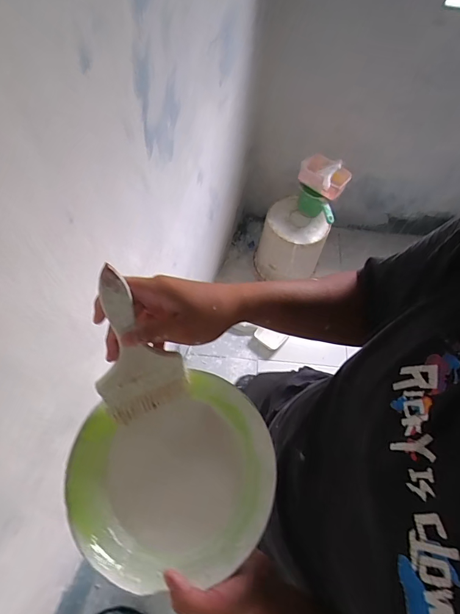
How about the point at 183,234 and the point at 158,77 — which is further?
the point at 183,234

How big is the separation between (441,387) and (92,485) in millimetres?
349

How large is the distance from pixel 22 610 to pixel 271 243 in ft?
4.605

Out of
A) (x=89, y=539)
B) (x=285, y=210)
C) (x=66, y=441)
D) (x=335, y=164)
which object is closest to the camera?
(x=89, y=539)

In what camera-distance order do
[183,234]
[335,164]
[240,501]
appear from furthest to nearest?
[335,164] > [183,234] > [240,501]

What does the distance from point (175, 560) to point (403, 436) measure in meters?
0.265

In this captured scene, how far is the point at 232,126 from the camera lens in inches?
53.01

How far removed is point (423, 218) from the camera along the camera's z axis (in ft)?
6.854

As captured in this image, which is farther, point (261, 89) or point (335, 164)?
point (335, 164)

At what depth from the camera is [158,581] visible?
35.4 centimetres

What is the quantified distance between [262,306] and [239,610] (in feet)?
0.936

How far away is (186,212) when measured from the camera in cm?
109.3

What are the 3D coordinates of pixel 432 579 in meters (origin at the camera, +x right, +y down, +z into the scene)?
(0.118, 0.158, 0.216)

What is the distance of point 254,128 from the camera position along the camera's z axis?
55.30 inches

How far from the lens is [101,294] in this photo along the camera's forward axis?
0.336 metres

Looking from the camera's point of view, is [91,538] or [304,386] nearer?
[91,538]

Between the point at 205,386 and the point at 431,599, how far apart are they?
0.281m

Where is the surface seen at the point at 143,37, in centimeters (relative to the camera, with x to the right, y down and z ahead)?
(-12.3, -38.2, 52.8)

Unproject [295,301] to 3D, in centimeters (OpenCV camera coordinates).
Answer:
(7.4, -0.6, 42.2)

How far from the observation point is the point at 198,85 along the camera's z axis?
40.43 inches

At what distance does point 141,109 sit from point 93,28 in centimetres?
15.0

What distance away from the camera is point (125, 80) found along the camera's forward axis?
1.677ft

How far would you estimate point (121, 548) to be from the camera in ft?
1.207
